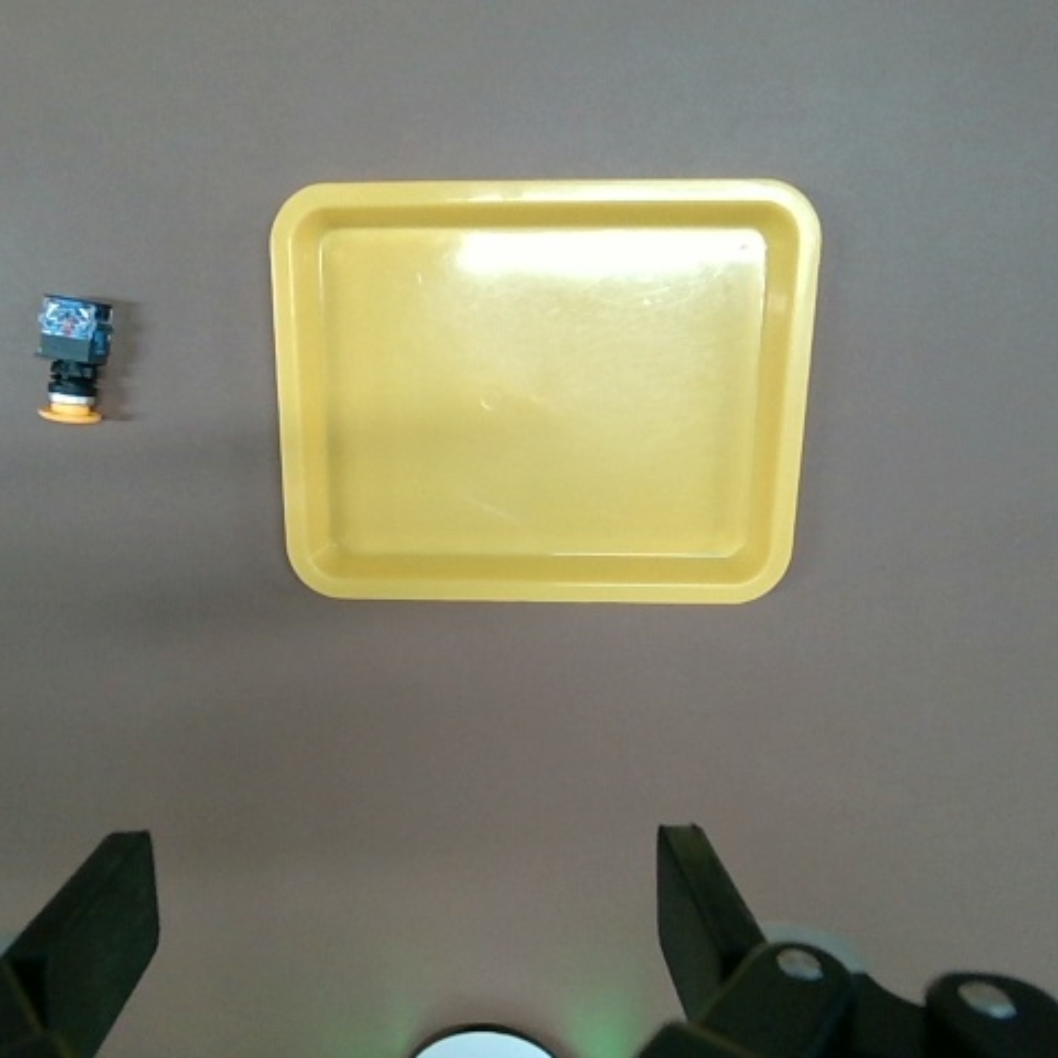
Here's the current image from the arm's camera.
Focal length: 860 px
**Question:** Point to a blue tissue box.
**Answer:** I'd need a view that shows the blue tissue box, and this one doesn't.

